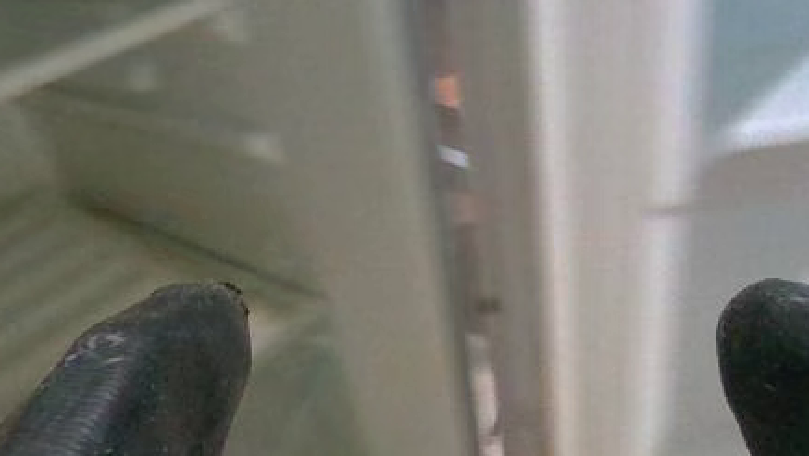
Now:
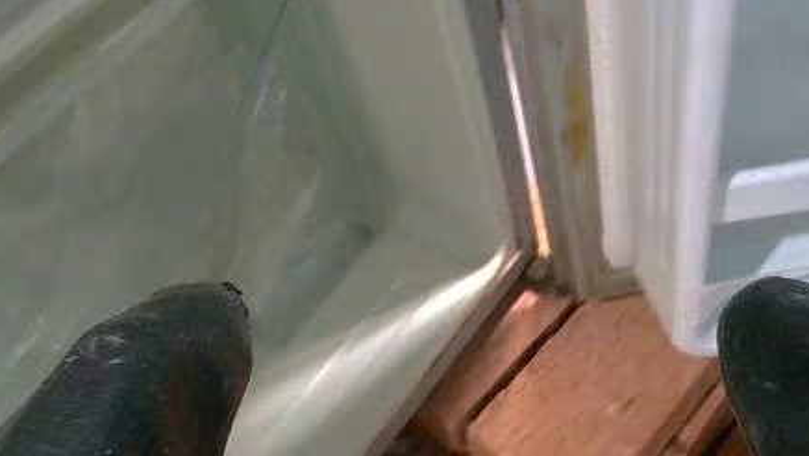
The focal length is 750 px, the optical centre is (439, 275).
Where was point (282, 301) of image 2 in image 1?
out of view
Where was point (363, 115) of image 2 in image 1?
[360, 443]
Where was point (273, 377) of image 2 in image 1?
out of view
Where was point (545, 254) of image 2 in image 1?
out of view
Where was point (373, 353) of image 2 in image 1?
out of view
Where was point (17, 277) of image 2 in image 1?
out of view
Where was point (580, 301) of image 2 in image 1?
out of view
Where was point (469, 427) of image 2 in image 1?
out of view
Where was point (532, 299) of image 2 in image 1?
out of view
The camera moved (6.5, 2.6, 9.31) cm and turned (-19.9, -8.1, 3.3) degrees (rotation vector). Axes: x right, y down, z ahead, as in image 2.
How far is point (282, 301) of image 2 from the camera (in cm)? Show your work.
In image 1: out of view, so can't triangulate
Depth by eye ≈ 44.7 cm
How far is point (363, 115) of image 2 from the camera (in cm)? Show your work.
In image 1: (360, 443)
Lens distortion: small
With the camera's turn undone = (360, 443) rotated by (19.9, 8.1, -3.3) degrees = (470, 180)
Disparity in x = 470 - 363 = 107 px
Pixels from centre = 470 - 439 = 31 px
Depth = (focal length × move right - pixels from centre × move ahead) / disparity = (750 × 6.5 - 31 × 9.31) / 107 = (4875 - 288.61) / 107 = 4586.39 / 107 = 42.9 cm
